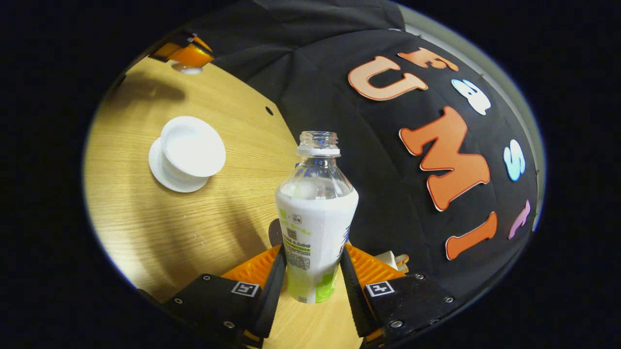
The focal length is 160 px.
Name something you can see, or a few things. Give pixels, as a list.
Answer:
- water bottle (317,218)

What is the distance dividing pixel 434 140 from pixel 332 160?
459mm

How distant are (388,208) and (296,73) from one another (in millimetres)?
683

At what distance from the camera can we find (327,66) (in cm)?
46.2

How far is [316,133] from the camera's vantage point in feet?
0.285

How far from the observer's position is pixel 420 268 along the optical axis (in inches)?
14.52

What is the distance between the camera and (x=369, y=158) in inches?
17.93

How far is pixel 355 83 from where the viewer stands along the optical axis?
449 millimetres

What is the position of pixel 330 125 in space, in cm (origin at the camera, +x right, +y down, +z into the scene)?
(6.6, -21.7, 51.7)

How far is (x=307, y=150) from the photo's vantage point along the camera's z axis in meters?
0.087

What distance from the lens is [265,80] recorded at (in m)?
0.542

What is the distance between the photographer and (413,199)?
0.394 m

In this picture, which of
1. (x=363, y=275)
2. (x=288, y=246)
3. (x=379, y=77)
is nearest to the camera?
(x=363, y=275)

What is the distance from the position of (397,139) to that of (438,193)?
230mm

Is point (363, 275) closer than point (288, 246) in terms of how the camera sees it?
Yes

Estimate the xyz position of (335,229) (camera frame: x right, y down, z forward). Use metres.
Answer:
(0.014, 0.033, 0.085)

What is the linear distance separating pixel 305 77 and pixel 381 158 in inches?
18.41

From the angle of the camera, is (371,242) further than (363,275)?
Yes
